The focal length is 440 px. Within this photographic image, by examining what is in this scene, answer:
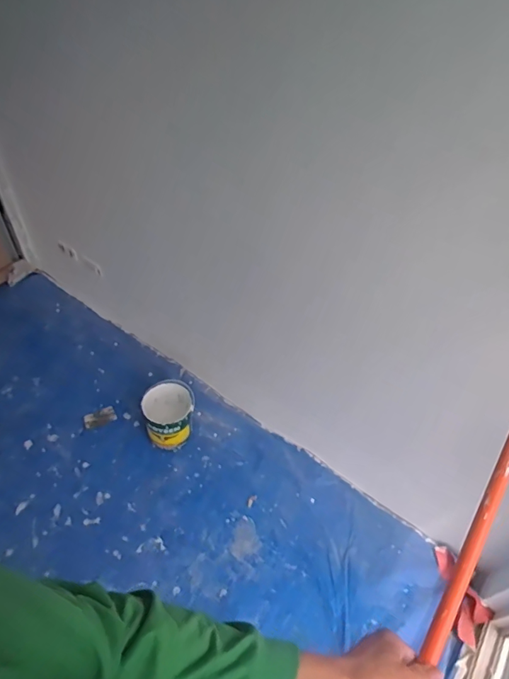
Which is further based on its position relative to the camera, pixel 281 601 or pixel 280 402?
pixel 280 402

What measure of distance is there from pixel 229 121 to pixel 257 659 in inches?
67.72

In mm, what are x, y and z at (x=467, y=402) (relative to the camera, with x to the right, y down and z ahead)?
(662, 199, 1377)

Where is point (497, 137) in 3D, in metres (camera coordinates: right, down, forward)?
(0.654, -0.541, 1.197)

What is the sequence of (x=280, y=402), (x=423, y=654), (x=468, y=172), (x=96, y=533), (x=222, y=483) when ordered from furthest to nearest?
1. (x=280, y=402)
2. (x=222, y=483)
3. (x=96, y=533)
4. (x=468, y=172)
5. (x=423, y=654)

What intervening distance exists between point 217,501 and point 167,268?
39.38 inches

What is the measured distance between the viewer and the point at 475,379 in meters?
1.361

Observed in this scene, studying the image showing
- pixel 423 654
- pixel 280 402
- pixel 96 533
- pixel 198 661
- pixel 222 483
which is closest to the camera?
pixel 198 661

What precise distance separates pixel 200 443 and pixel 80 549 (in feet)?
1.660

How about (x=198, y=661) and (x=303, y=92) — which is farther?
(x=303, y=92)

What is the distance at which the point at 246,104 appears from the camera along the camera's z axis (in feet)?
5.616

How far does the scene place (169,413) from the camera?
162.0 centimetres

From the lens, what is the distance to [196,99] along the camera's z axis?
174.4 centimetres

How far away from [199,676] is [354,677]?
0.150 meters

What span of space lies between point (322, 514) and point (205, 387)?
64.0 centimetres

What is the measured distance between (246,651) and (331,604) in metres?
1.035

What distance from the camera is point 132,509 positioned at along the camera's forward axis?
145.1 centimetres

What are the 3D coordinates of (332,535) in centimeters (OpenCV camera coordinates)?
(25.8, 65.0, 146.1)

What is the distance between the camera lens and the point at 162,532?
140.2 cm

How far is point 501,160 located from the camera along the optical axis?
3.948ft

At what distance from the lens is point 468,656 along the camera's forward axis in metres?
1.269

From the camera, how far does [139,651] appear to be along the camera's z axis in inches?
14.18

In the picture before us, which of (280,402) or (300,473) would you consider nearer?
(300,473)
